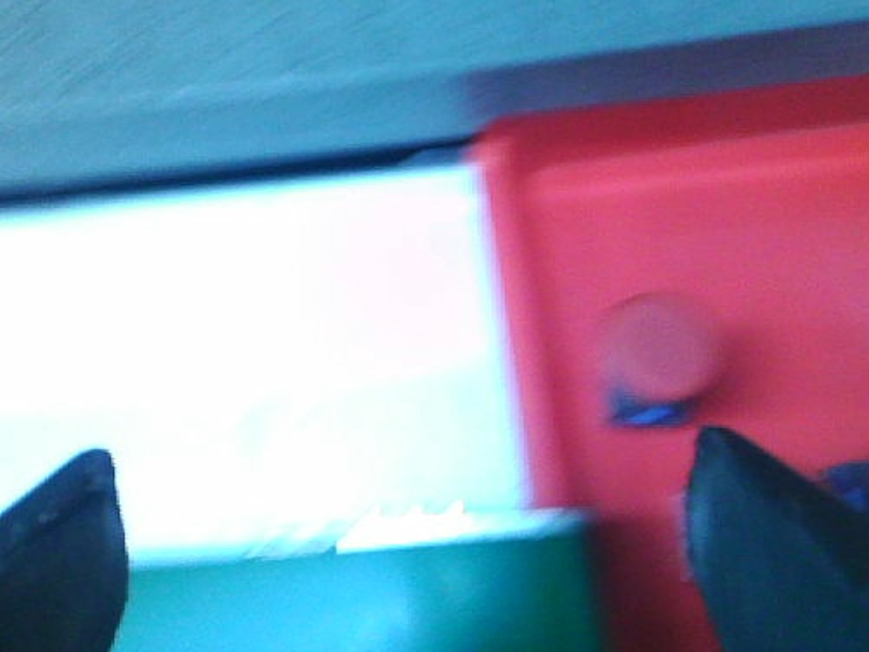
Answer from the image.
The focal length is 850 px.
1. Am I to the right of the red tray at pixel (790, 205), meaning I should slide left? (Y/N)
N
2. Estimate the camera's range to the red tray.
Approx. 36.7 centimetres
